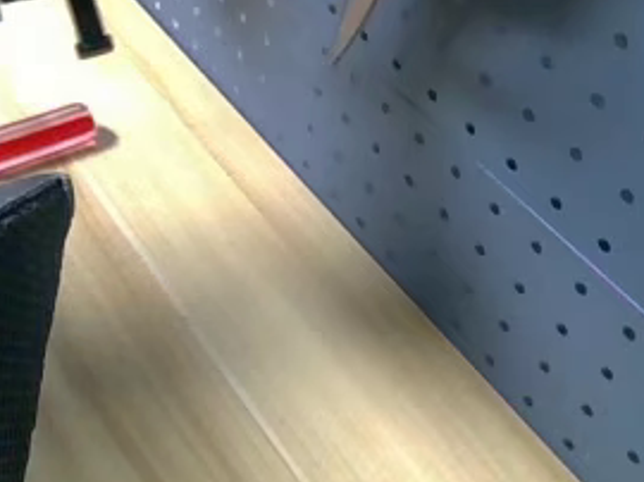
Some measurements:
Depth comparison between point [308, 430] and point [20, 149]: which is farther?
Point [20, 149].
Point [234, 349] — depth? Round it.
42 cm.
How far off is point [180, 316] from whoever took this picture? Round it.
42 cm.
